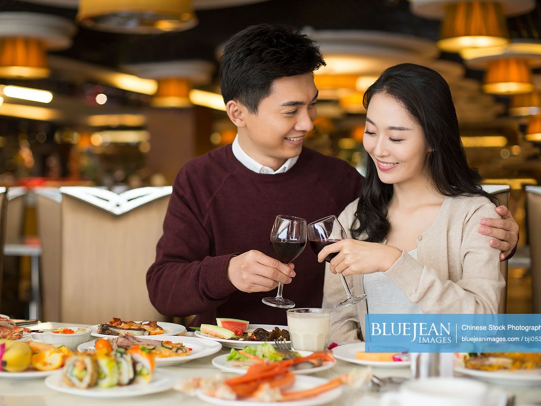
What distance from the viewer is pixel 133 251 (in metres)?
2.35

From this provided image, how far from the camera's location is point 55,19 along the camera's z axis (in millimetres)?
7200

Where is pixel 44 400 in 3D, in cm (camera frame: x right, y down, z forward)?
(-38, 33, 110)

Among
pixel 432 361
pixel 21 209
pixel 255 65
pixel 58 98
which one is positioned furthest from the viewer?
pixel 58 98

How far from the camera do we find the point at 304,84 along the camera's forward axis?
2029mm

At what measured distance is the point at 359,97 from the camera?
32.8 ft

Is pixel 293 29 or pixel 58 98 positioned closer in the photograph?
pixel 293 29

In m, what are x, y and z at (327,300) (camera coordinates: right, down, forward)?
(0.17, 0.29, 1.97)

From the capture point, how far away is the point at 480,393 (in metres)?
0.79

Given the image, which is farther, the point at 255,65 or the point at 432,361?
the point at 255,65

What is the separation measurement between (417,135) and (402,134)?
0.04 meters

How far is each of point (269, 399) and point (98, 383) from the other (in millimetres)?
301

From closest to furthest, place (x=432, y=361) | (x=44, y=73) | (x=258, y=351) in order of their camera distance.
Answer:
(x=432, y=361), (x=258, y=351), (x=44, y=73)

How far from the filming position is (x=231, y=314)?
212cm

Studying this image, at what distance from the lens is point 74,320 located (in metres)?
2.32

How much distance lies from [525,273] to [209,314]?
12.4ft

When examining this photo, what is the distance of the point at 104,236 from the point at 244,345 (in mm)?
1062

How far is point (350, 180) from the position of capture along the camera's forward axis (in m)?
2.33

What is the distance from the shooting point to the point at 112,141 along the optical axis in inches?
729

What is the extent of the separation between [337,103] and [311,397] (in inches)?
574

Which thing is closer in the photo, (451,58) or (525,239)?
(525,239)

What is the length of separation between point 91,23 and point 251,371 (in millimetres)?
3210

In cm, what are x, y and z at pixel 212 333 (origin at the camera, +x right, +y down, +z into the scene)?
(-14, 31, 152)
